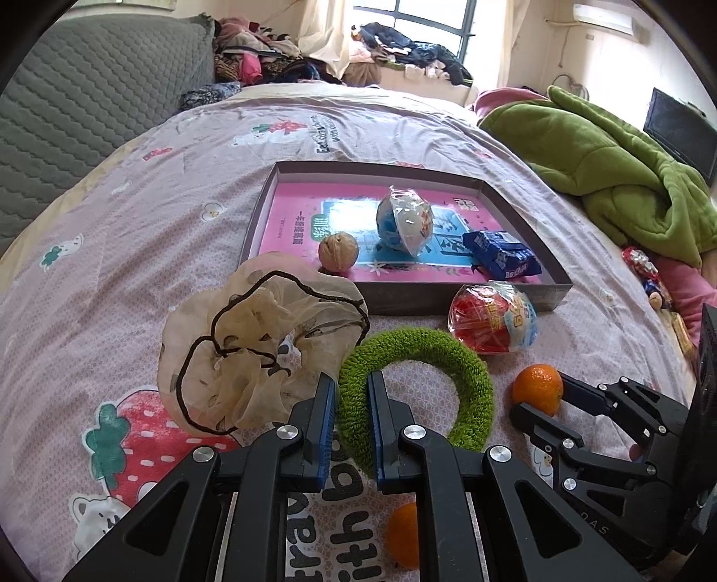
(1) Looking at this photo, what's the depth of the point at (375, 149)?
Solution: Roughly 44 centimeters
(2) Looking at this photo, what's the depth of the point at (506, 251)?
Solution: Roughly 23 centimeters
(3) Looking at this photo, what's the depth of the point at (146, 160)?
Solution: Roughly 36 centimeters
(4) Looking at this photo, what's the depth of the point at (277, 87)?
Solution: Roughly 106 centimeters
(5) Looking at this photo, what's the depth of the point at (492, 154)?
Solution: Roughly 55 centimeters
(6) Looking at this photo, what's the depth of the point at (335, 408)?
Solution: Roughly 11 centimeters
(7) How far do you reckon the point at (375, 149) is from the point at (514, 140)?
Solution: Roughly 50 centimeters
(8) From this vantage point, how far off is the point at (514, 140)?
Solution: Roughly 60 centimeters
